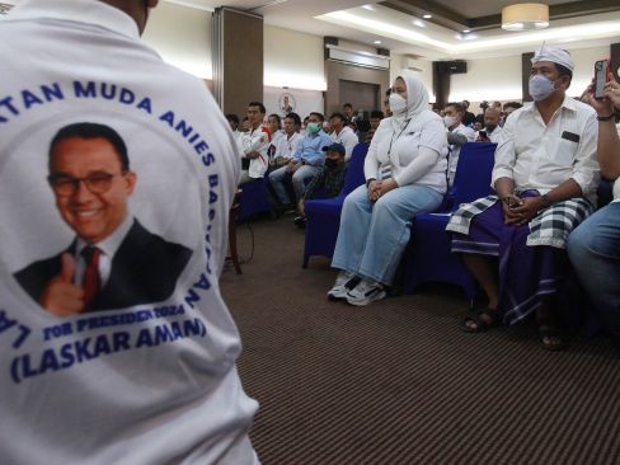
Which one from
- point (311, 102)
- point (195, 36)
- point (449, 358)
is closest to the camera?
point (449, 358)

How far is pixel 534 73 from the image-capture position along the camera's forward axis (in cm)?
247

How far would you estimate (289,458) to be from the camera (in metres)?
1.42

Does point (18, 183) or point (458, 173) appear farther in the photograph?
point (458, 173)

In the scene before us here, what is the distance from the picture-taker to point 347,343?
7.27ft

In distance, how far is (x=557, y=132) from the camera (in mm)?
2376

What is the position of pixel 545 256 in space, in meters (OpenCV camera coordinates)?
(0.93, 0.09, 2.09)

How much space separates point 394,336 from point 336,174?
2804 millimetres

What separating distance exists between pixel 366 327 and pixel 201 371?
1.84 m

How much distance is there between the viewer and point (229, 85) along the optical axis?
7869 millimetres

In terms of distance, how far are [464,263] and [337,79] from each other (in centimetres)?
834

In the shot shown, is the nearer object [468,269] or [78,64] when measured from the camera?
[78,64]

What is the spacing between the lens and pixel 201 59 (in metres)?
8.01

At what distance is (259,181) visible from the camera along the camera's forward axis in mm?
5417

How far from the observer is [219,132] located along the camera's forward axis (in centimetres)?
64

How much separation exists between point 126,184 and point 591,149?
2.26 m

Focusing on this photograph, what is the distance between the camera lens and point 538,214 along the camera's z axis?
226cm

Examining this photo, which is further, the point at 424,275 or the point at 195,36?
the point at 195,36

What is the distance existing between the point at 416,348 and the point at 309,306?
727 millimetres

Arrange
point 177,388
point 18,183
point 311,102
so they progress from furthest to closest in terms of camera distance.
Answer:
point 311,102 > point 177,388 > point 18,183

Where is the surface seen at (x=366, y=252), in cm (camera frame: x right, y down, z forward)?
(29, 10, 278)

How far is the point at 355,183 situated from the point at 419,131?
0.60 meters

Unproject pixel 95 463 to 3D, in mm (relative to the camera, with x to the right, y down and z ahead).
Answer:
(-208, 225, 544)
